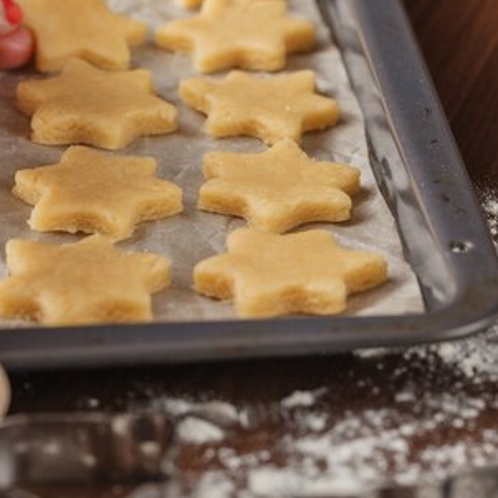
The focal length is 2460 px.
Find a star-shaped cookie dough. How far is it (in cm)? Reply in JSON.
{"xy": [287, 273], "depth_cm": 79.9}
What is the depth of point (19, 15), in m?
0.928
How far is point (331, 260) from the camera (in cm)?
80.4
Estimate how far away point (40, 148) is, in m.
0.887
